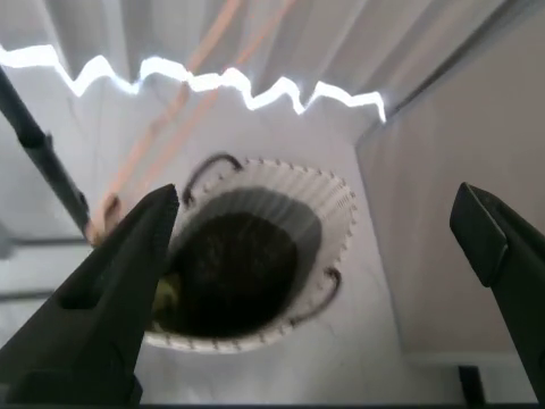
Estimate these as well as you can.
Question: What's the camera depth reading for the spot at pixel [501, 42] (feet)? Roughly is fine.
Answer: 3 ft

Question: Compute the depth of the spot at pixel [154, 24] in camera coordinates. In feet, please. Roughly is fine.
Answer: 4 ft

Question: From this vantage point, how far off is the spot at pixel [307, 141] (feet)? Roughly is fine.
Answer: 5 ft

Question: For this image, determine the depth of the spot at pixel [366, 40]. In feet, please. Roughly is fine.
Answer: 4 ft

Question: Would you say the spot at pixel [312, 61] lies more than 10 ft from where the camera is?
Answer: no

